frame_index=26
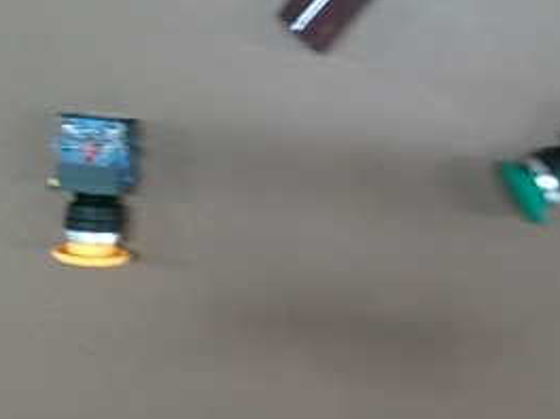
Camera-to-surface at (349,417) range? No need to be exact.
approx. 47 cm
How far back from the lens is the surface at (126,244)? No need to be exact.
approx. 47 cm
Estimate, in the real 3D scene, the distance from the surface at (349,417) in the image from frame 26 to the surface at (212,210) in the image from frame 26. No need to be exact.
approx. 14 cm
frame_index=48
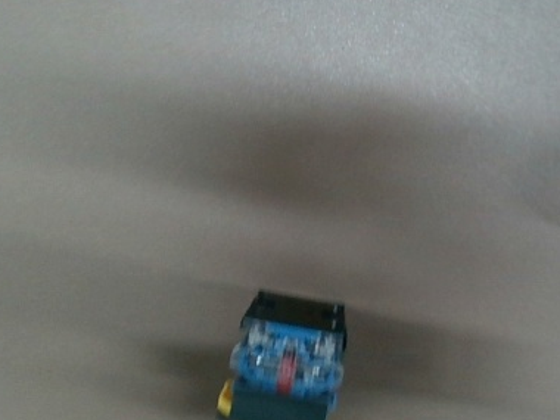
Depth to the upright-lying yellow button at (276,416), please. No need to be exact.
approx. 19 cm
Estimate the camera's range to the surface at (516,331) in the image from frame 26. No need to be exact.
approx. 45 cm
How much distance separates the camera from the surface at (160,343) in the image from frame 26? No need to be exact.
approx. 48 cm
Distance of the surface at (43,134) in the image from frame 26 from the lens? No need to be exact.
approx. 46 cm
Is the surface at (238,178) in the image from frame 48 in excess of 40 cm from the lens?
no
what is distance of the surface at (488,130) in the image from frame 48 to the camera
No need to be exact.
approx. 18 cm
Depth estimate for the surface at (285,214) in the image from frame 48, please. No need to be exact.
approx. 20 cm
